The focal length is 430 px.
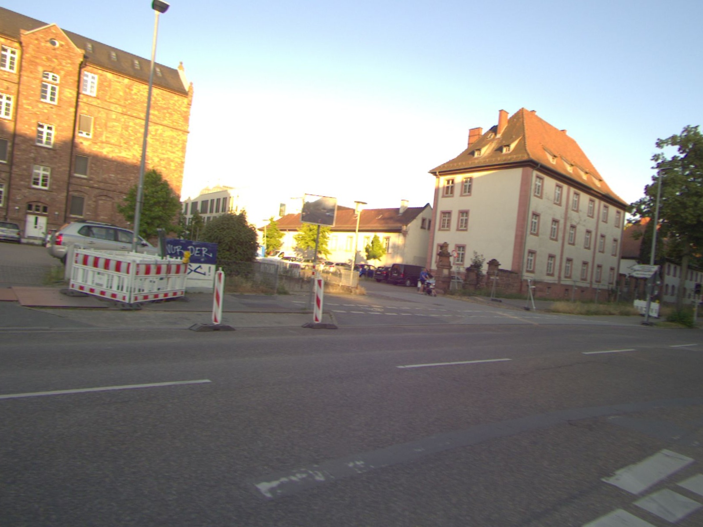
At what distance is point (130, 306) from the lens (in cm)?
1022

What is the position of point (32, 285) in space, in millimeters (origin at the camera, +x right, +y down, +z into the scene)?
(-8523, 582, 12149)

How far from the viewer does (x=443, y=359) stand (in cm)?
806

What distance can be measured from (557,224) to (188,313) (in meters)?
39.1

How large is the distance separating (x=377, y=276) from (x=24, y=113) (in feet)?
114

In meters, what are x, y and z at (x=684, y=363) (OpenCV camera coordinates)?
(8.40, 2.43, 10.39)

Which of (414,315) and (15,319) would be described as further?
(414,315)

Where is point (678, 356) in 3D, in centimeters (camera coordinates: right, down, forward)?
(920, 252, 1161)

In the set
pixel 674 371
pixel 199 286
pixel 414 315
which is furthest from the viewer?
pixel 414 315

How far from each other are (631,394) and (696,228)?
2801cm

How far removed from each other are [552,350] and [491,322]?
5.69m

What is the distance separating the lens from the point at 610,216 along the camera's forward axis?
4846 cm

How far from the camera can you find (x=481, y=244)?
4038cm

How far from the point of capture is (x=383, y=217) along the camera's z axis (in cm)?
5484

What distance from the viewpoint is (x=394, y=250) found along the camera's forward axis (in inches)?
1961

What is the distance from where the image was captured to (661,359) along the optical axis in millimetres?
10734

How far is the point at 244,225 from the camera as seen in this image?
17895mm

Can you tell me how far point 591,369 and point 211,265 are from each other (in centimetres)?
1146

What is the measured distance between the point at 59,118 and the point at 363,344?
4558 centimetres

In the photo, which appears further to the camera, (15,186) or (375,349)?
(15,186)

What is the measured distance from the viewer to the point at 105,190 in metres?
45.3

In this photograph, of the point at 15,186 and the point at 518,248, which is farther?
the point at 15,186

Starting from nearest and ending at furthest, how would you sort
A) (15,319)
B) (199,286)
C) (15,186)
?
(15,319), (199,286), (15,186)
